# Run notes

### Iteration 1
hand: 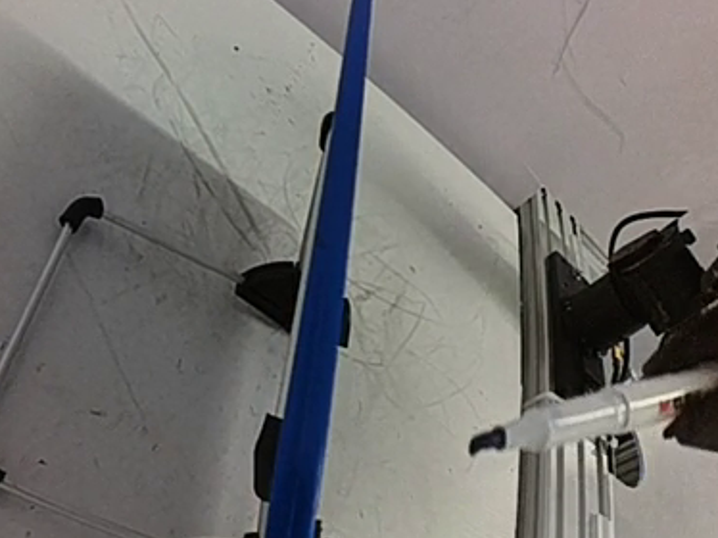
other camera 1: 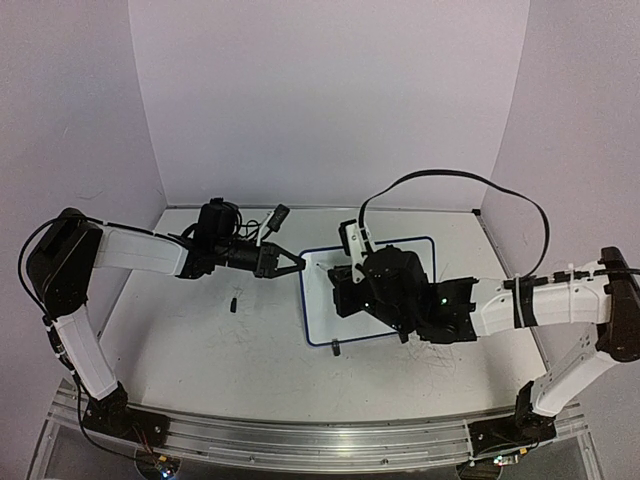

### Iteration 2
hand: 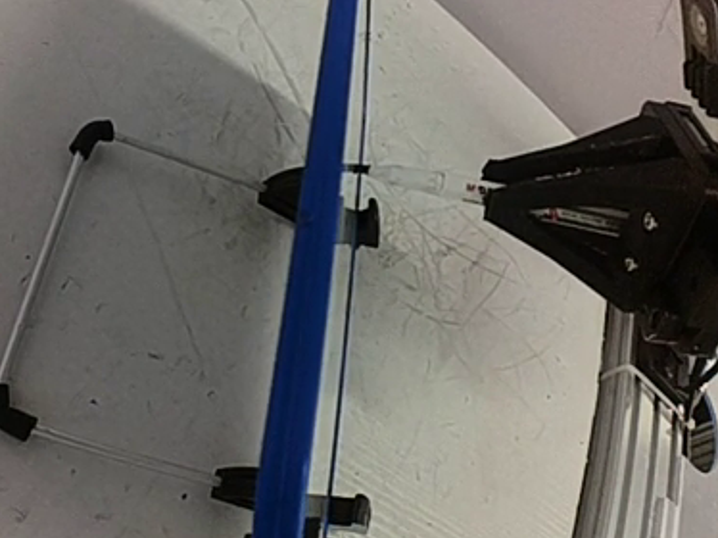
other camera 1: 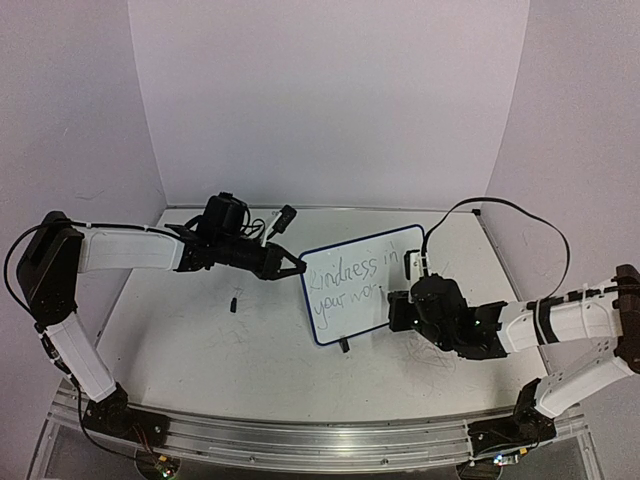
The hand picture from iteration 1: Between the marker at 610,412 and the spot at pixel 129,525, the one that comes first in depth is the marker at 610,412.
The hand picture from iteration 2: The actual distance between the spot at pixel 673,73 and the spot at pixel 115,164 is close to 55 cm.
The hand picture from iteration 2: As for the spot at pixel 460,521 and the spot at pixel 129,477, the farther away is the spot at pixel 460,521.
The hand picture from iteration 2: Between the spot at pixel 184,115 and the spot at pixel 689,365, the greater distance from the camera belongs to the spot at pixel 689,365.
